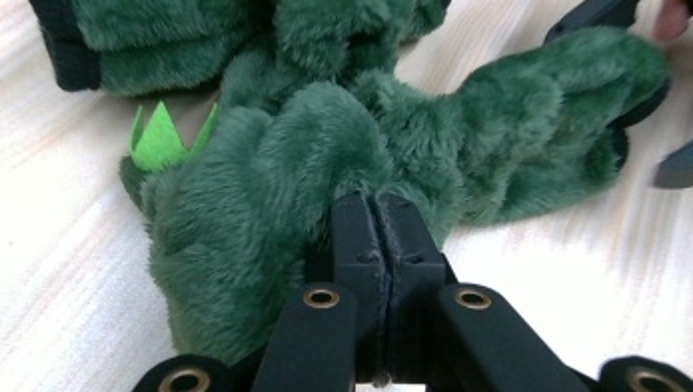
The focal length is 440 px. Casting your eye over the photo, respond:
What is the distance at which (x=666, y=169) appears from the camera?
0.471ft

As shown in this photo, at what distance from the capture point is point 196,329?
87mm

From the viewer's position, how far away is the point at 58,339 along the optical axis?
0.12 meters

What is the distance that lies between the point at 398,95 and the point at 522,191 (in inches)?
2.36

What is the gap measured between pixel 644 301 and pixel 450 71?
117mm

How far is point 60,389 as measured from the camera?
112 mm

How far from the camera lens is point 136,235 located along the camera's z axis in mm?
135

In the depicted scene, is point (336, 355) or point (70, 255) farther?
point (70, 255)

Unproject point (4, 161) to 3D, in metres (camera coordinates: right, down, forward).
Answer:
(-0.112, -0.012, 0.138)

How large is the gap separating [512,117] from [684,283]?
0.342 feet

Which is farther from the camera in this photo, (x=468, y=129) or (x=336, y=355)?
(x=468, y=129)

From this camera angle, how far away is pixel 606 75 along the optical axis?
129 millimetres

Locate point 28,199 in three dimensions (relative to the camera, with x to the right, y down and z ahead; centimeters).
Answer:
(-10.1, 0.1, 13.4)

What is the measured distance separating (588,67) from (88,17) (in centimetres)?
13.9

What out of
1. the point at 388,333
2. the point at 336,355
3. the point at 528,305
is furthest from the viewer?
the point at 528,305

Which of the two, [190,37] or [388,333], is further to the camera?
[190,37]

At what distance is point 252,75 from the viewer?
13.7 centimetres

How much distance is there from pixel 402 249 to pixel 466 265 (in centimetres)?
7.7

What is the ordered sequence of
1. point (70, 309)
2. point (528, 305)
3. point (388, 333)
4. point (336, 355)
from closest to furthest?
point (336, 355)
point (388, 333)
point (70, 309)
point (528, 305)

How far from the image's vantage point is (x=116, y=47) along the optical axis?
0.12m

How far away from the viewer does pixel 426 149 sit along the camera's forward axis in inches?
4.72

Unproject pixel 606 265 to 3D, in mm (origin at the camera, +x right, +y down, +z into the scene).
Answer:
(96, 25, 162)

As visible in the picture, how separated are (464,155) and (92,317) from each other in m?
0.12
